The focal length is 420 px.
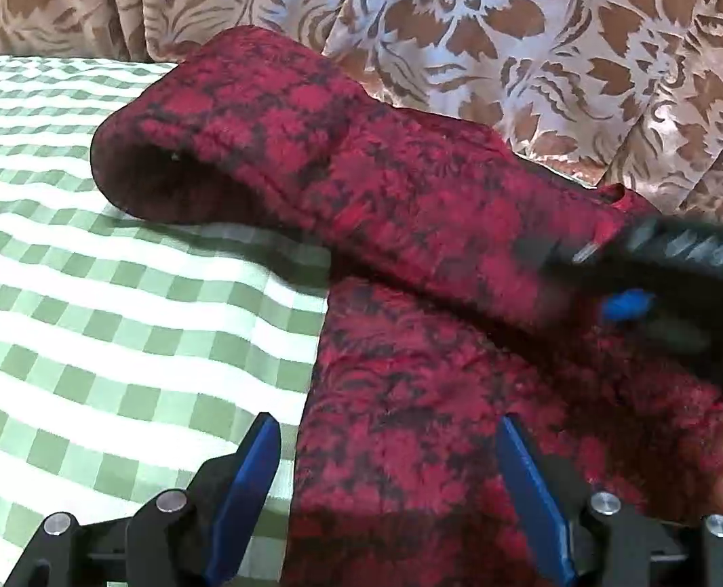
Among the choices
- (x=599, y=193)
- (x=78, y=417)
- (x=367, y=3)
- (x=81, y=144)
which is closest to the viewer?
(x=78, y=417)

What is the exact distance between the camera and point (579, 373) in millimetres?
165

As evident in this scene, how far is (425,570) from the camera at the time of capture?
0.324 ft

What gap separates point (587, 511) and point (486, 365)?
0.307 ft

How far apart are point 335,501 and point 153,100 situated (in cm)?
16.0

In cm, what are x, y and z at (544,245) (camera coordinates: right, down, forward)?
(7.9, -2.1, 16.8)

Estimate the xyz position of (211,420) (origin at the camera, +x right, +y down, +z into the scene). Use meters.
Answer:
(-0.050, 0.042, 0.128)

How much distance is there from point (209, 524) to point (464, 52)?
0.424 meters

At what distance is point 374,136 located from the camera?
0.567ft

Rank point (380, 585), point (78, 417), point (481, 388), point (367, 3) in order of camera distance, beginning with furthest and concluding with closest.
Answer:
point (367, 3), point (481, 388), point (78, 417), point (380, 585)

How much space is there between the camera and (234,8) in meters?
0.313

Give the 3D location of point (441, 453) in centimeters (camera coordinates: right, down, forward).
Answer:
(2.6, 5.2, 12.7)

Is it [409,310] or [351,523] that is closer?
[351,523]

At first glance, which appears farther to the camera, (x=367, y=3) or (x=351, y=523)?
(x=367, y=3)

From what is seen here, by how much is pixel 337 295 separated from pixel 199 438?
78mm

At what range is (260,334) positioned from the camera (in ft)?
0.534

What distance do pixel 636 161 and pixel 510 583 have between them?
48.1 centimetres

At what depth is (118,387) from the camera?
0.127 m

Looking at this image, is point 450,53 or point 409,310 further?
point 450,53

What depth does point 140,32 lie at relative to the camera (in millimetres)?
317

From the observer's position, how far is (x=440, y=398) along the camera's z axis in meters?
0.142

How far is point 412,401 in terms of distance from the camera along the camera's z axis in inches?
5.44

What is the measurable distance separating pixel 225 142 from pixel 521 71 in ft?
1.147
